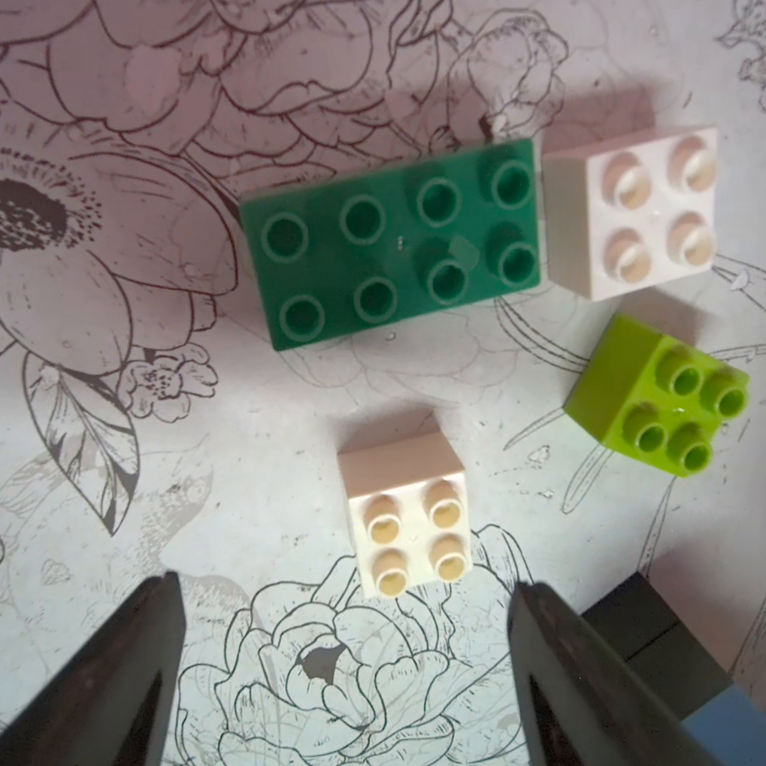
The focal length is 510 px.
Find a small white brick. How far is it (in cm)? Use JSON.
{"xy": [631, 189], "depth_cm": 11.2}
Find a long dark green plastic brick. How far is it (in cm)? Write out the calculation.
Location: (401, 242)
Edge pixels: (257, 276), (536, 211)
Size in pixels = sqrt((536 - 257)**2 + (276 - 211)**2) = 286 px
Physical size ~ 6.2 cm
Distance = focal length * physical size / size in pixels = 510 * 6.2 / 286 = 11.1 cm
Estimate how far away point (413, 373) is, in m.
0.14
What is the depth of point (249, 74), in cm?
11.2
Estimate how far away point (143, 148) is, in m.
0.11
